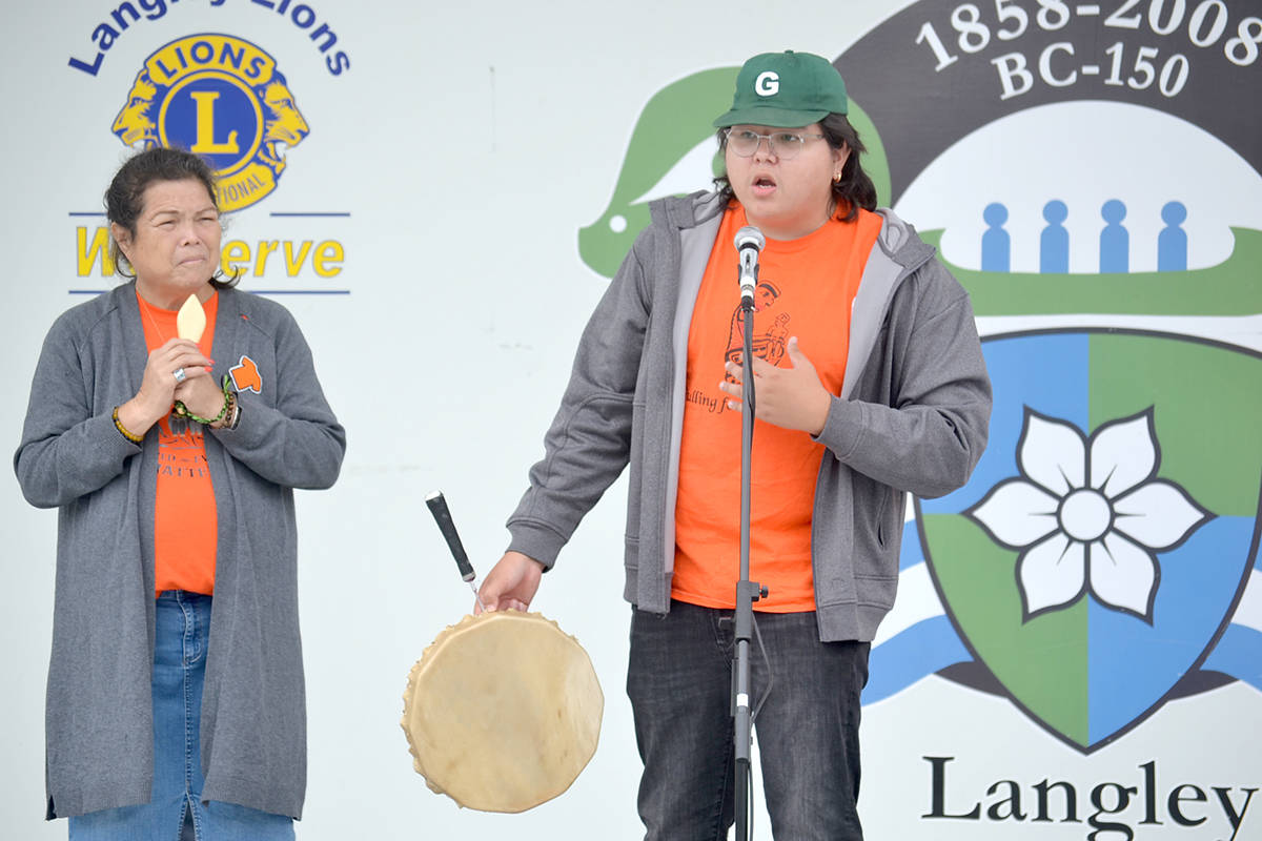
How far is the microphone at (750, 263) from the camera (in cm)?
672.1
